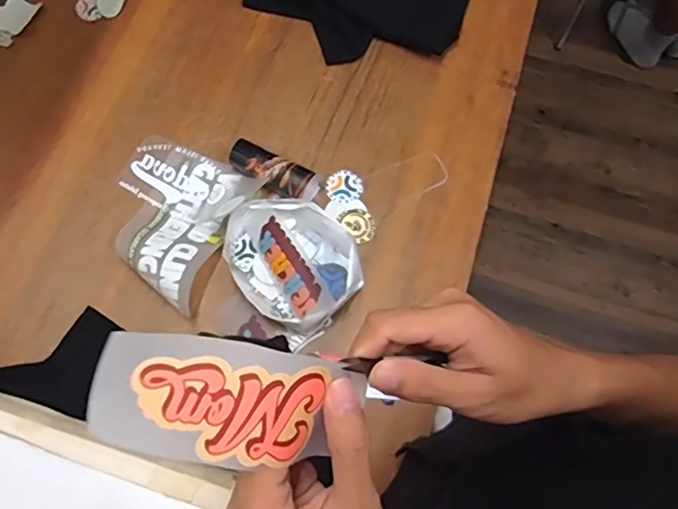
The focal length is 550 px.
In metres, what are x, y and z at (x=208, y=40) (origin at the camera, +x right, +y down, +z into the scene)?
(-0.225, -0.367, 0.937)

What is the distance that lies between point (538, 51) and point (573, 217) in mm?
586

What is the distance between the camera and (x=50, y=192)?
831 millimetres

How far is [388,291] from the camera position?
2.636 ft

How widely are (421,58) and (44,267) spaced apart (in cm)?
67.9

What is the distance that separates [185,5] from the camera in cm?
95.6

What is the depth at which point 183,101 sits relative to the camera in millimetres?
890

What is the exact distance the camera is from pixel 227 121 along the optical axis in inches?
34.59

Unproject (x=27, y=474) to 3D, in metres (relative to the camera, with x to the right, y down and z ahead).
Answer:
(-0.318, 0.224, 0.534)

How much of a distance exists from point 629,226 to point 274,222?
134.3 centimetres

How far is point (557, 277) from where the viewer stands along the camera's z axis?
166.5 cm

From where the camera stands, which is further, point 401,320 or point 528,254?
point 528,254

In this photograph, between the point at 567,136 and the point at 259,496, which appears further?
the point at 567,136

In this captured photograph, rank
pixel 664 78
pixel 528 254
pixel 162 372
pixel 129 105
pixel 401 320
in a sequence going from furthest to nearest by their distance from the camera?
1. pixel 664 78
2. pixel 528 254
3. pixel 129 105
4. pixel 401 320
5. pixel 162 372

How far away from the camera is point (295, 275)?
2.457 feet

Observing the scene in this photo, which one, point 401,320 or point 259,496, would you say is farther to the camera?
point 401,320

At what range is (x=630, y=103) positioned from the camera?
1850mm

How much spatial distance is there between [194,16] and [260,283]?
507 millimetres

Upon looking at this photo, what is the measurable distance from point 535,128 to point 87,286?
148.6 cm

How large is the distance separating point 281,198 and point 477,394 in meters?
0.56

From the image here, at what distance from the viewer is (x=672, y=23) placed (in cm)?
175.7

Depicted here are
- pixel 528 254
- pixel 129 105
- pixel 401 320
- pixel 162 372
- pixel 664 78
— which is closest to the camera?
pixel 162 372

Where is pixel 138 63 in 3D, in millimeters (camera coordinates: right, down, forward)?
(-340, -323, 912)
